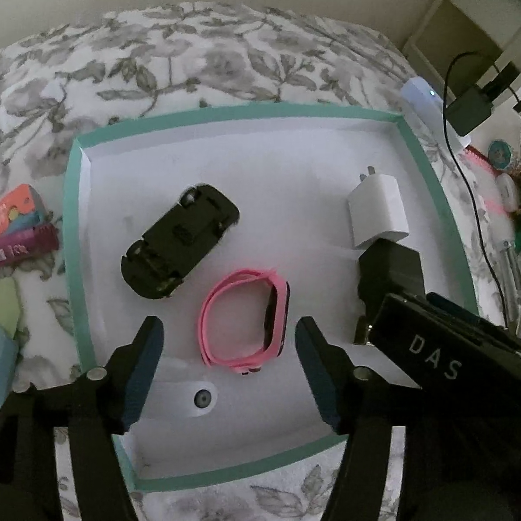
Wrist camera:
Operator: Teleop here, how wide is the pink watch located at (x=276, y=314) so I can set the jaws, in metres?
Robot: 0.049
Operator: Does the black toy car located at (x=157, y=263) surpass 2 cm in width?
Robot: Yes.
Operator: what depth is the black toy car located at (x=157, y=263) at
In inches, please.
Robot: 5.7
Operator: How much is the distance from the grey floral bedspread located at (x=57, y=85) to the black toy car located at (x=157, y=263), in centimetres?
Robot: 23.0
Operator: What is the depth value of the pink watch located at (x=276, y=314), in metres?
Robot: 0.147
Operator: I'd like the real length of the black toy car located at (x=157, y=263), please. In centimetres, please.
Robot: 7.6
